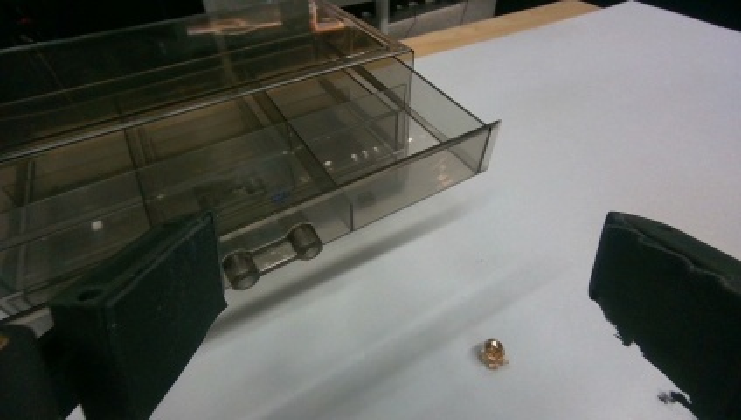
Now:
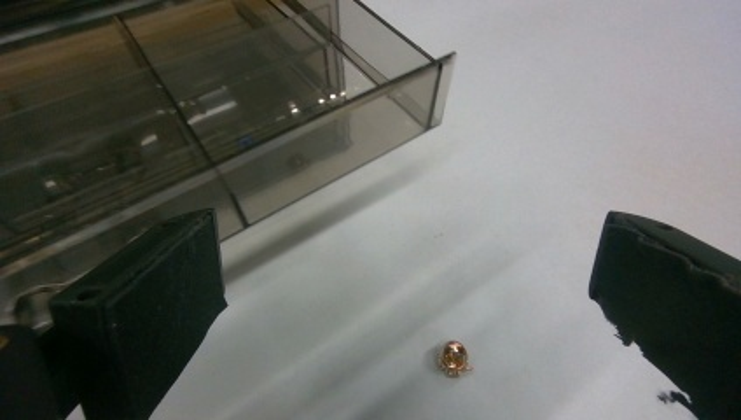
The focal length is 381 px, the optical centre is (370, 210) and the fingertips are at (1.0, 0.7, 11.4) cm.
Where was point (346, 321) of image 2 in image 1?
[405, 321]
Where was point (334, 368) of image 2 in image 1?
[396, 356]
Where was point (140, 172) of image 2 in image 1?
[262, 194]
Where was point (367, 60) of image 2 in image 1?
[433, 124]
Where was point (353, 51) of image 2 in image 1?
[422, 117]
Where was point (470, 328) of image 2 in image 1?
[506, 332]
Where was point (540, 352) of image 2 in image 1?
[564, 355]
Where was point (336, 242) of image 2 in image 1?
[395, 262]
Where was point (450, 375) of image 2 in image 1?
[490, 367]
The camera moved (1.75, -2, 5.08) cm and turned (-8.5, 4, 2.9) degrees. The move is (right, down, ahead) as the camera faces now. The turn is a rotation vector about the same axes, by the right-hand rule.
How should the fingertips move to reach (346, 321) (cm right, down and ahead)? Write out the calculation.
Same point in image 1: (405, 321)
Lens distortion: small
With the camera's turn undone = (405, 321) rotated by (8.5, -4, -2.9) degrees = (382, 260)
Disparity in y = 260 − 321 = -61 px
Pixels from centre = 260 − 210 = 50 px
Depth = (focal length × move down − pixels from centre × move ahead) / disparity = (381 × (-2) − 50 × 5.08) / (-61) = (-762 − 254) / (-61) = -1016 / (-61) = 16.7 cm
Right of the camera = (x − centre x) × depth / focal length = (346 − 370) × 16.7 / 381 = -1.1 cm
Down from the camera = (y − centre y) × depth / focal length = (321 − 210) × 16.7 / 381 = 4.9 cm
Offset = (right, down, depth) − fingertips = (-1.1, 4.9, 16.7) − (1.0, 0.7, 11.4) = (-2.1, 4.2, 5.3) cm
Would the fingertips close on that exact spot? no
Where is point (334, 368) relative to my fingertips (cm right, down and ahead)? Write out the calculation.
Same point in image 1: (396, 356)
Lens distortion: small
With the camera's turn undone = (396, 356) rotated by (8.5, -4, -2.9) degrees = (374, 293)
Disparity in y = 293 − 368 = -75 px
Pixels from centre = 293 − 210 = 83 px
Depth = (focal length × move down − pixels from centre × move ahead) / disparity = (381 × (-2) − 83 × 5.08) / (-75) = (-762 − 421.64) / (-75) = -1183.64 / (-75) = 15.8 cm
Right of the camera = (x − centre x) × depth / focal length = (334 − 370) × 15.8 / 381 = -1.5 cm
Down from the camera = (y − centre y) × depth / focal length = (368 − 210) × 15.8 / 381 = 6.6 cm
Offset = (right, down, depth) − fingertips = (-1.5, 6.6, 15.8) − (1.0, 0.7, 11.4) = (-2.5, 5.9, 4.4) cm
Would the fingertips close on that exact spot? no
